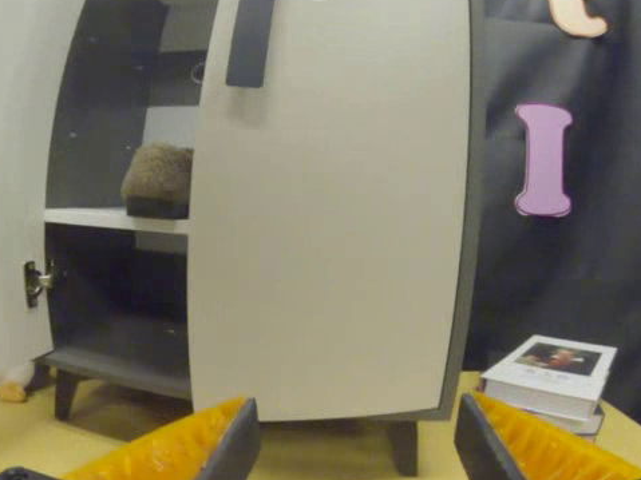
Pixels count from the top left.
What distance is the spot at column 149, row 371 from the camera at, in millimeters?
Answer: It's roughly 455 millimeters from the lens.
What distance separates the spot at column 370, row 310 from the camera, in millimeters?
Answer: 413 millimeters, roughly.
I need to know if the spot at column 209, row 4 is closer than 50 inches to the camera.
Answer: yes
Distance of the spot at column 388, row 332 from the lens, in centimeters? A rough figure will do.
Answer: About 42 centimeters from the camera.
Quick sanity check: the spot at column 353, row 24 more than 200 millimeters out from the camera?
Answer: yes
